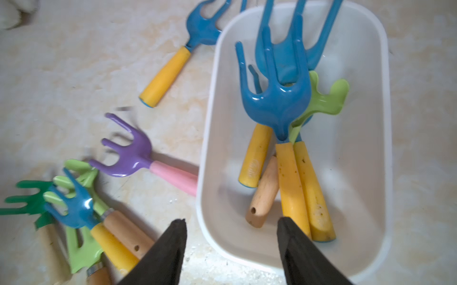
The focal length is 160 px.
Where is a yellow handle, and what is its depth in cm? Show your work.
Pixel: (162, 81)
Opposite edges: (145, 104), (186, 48)
Size in the image = √((186 − 145)² + (104 − 48)²) = 69 px
Real size ≈ 10.2 cm
Distance from the camera = focal length × real size ÷ size in the image = 160 × 10.2 ÷ 69 = 23.7 cm
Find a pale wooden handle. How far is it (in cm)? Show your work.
Pixel: (267, 190)
Opposite edges: (257, 188), (275, 196)
Size in the image = √((275 − 257)² + (196 − 188)²) = 20 px
Real size ≈ 2.1 cm
Distance from the camera = focal length × real size ÷ size in the image = 160 × 2.1 ÷ 20 = 16.8 cm
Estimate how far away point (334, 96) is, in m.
0.173
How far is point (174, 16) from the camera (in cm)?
28.6
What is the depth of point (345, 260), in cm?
13.8
